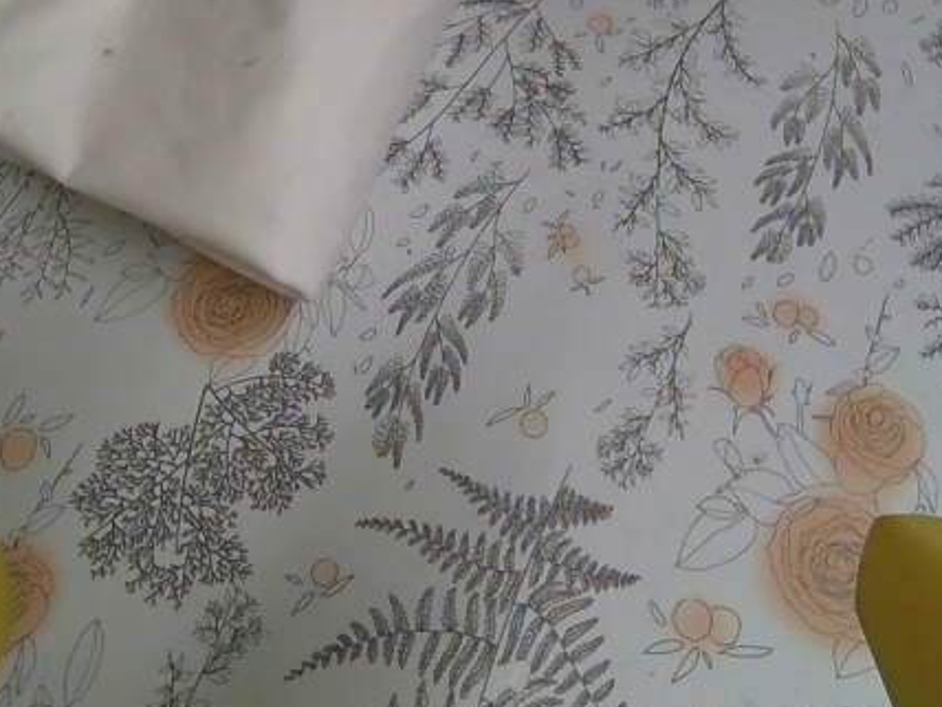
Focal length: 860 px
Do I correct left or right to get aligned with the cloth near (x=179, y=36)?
That's left.
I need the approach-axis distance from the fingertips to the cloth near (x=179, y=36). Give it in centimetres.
21.5 centimetres more.
